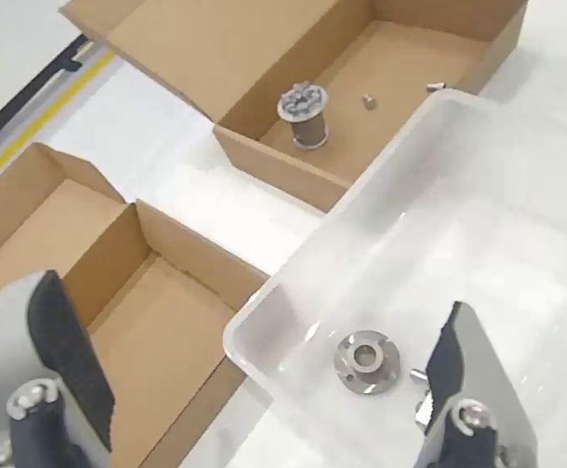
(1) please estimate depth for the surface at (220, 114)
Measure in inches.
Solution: 18.4 inches
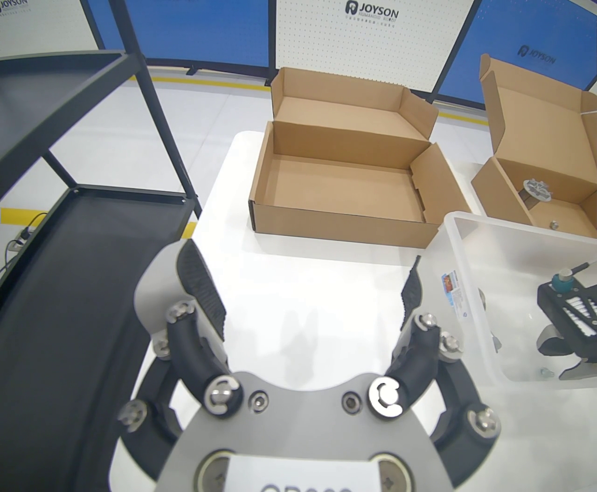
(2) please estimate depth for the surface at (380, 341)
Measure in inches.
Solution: 10.6 inches
